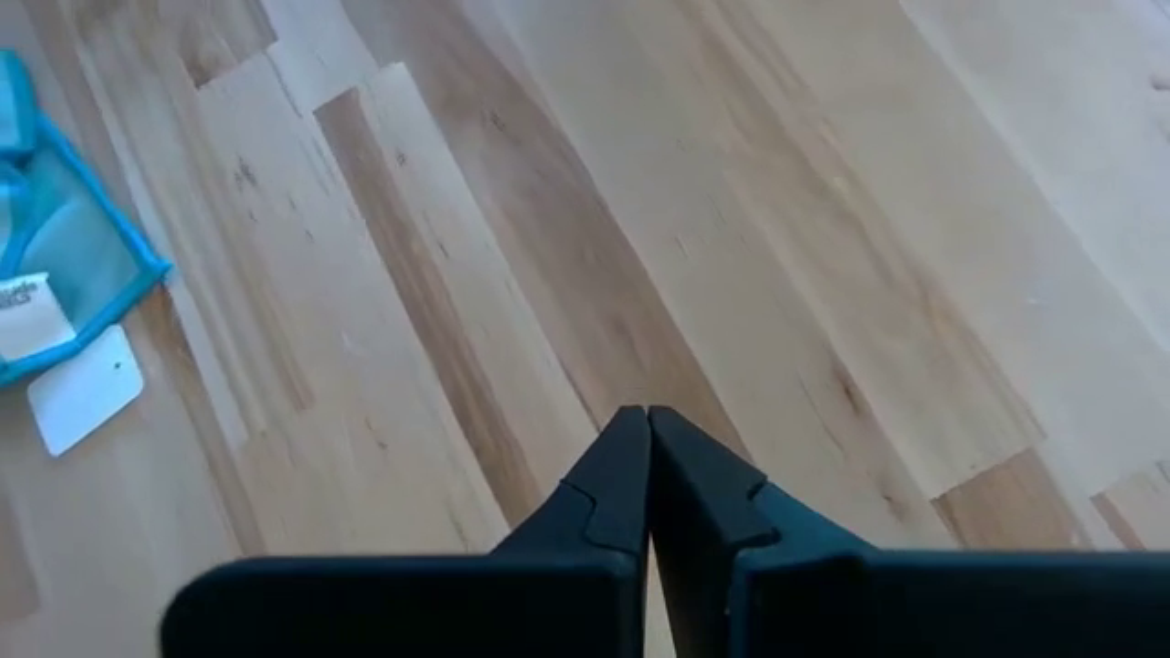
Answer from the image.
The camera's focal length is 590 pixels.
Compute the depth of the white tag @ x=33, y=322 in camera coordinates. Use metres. about 0.244 m
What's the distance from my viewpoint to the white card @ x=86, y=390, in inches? about 9.5 in
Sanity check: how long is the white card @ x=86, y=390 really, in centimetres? about 5.0 cm
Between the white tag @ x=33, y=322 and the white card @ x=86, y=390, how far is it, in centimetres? about 3.7 cm
